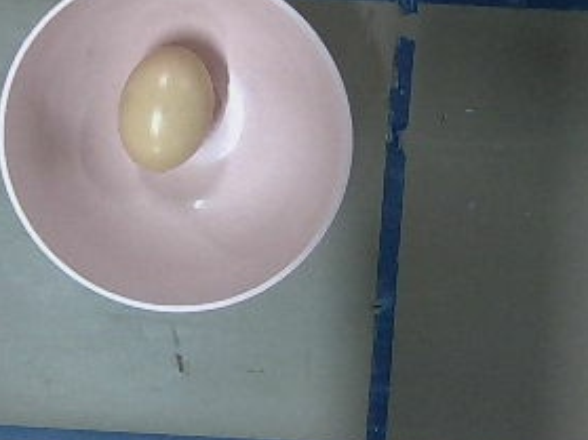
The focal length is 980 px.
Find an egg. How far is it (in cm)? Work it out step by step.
Location: (165, 108)
Edge pixels: (127, 148), (207, 68)
Size in the image = sqrt((207 - 127)^2 + (148 - 68)^2) = 113 px
True size: about 5.1 cm
Depth = focal length * true size / size in the image = 980 * 5.1 / 113 = 44.2 cm
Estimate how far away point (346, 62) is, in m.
0.467
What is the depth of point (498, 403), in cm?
49.4
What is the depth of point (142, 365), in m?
0.496
